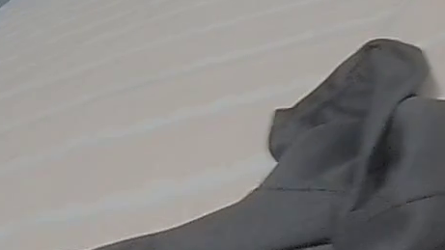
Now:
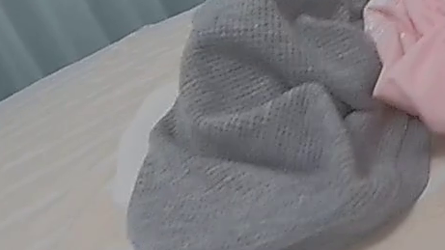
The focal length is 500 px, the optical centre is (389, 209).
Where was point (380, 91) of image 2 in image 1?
out of view
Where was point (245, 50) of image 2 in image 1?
out of view
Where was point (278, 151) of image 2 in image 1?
out of view
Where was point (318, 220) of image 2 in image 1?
out of view
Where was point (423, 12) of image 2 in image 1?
out of view
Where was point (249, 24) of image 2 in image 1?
out of view
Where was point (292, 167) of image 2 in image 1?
out of view
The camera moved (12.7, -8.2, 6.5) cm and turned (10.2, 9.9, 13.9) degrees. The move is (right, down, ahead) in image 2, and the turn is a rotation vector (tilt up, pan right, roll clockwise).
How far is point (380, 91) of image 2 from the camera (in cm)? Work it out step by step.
Match in image 1: out of view, so can't triangulate
Depth by eye: about 21.7 cm
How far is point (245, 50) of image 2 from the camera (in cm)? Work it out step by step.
Match in image 1: out of view, so can't triangulate
Depth by eye: about 21.5 cm
